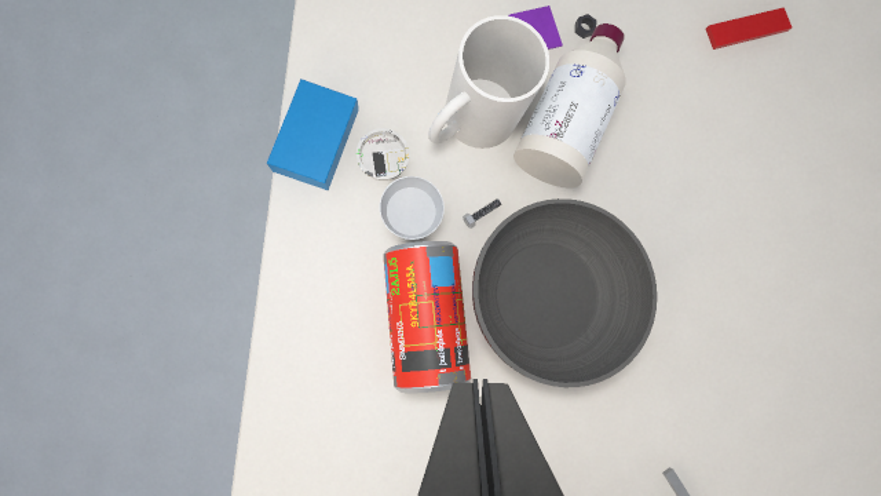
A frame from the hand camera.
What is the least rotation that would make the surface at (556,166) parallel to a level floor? 89 deg
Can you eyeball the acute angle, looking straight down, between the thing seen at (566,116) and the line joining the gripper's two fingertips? 65 deg
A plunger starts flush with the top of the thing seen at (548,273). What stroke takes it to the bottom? 6 centimetres
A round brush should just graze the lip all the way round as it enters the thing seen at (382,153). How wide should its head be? 4 centimetres
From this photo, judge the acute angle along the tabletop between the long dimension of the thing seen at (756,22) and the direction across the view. 16 deg
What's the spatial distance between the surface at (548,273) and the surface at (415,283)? 14 centimetres
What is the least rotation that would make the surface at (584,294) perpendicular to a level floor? 90 deg
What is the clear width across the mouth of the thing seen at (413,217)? 6 centimetres
